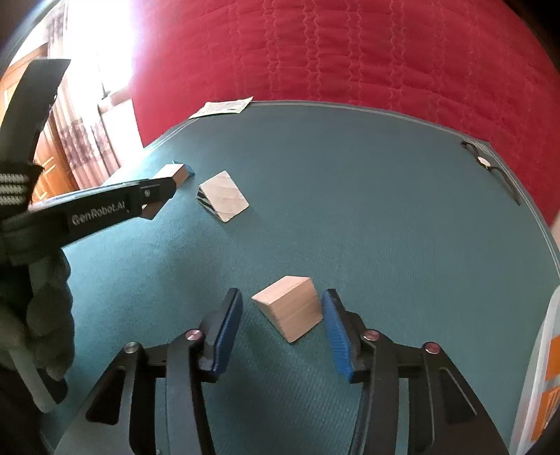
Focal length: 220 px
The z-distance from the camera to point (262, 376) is 102 mm.
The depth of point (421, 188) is 199 mm.
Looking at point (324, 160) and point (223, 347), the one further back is point (324, 160).
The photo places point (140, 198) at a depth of 101 mm.
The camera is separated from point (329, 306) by 102 mm.
